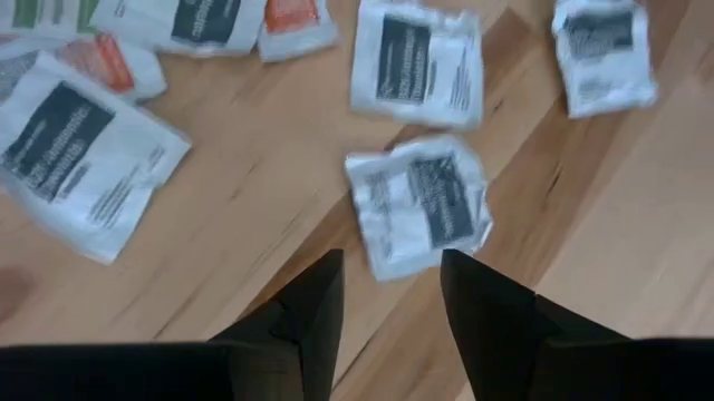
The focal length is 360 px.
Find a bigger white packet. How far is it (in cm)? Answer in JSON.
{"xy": [90, 152], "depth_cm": 12.5}
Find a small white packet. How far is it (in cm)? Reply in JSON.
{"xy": [420, 184], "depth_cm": 14.7}
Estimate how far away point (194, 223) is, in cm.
13.2
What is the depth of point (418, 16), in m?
0.15
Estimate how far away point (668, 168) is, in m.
0.17
